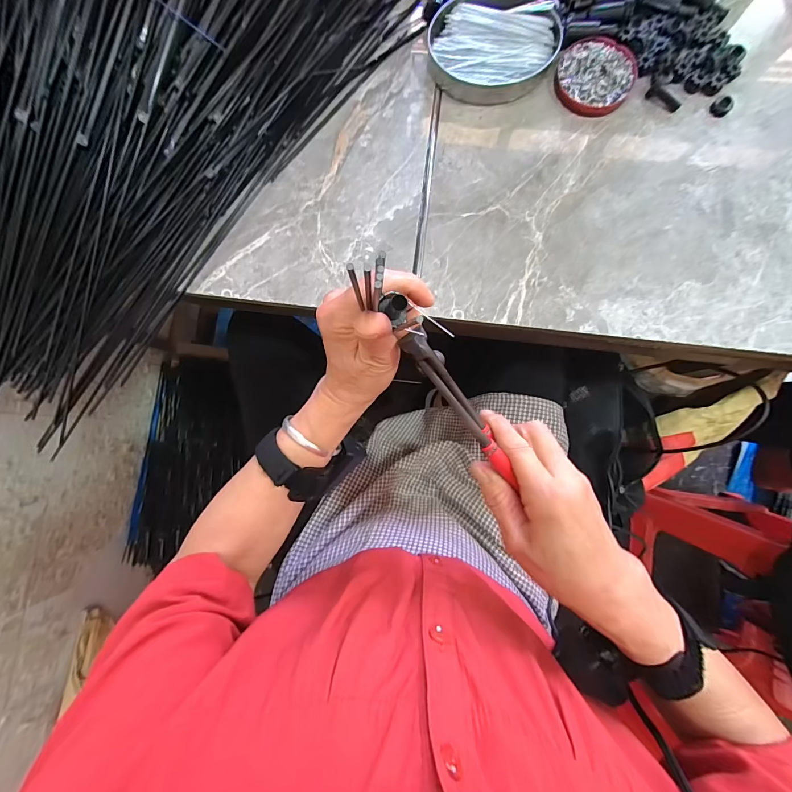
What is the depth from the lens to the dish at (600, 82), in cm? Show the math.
Opposite edges: (554, 77), (636, 76)
Physical span across the line of sight ≈ 9.0 cm
Span in pixels = √((636 - 554)² + (77 - 76)²) = 82 px
Focal length ≈ 370 px
Depth = focal length · physical span / span in pixels = 370 · 9.0 / 82 = 40.6 cm
